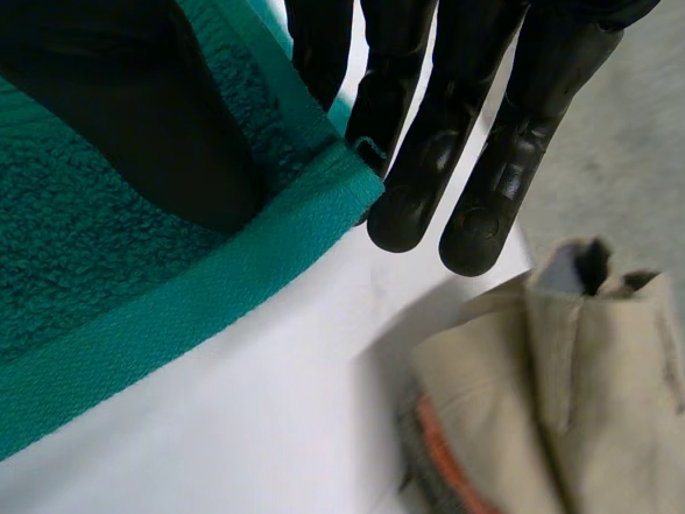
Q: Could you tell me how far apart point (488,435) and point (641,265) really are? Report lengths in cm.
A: Approximately 48.9 centimeters
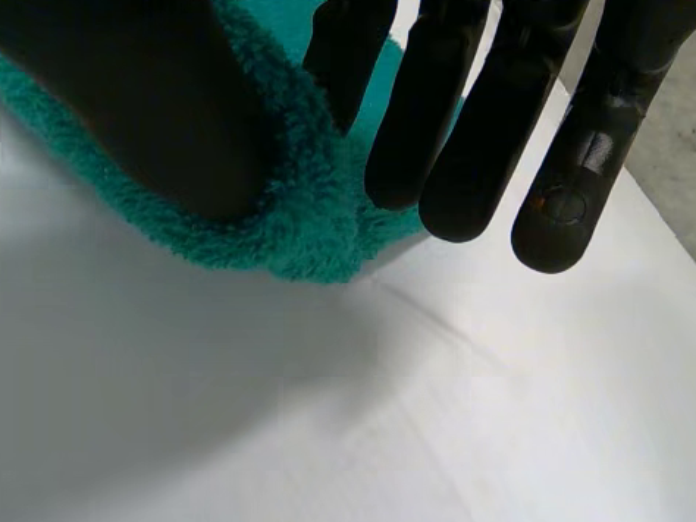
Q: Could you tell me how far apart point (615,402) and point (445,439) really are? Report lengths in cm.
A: Approximately 13.7 centimeters
